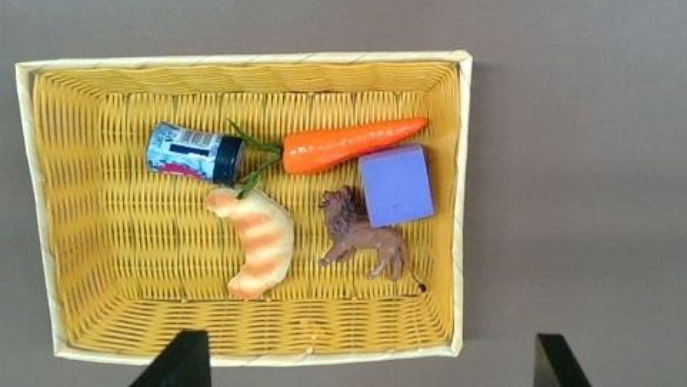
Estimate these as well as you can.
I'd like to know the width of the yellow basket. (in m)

0.384 metres

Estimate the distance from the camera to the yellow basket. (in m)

0.543 metres

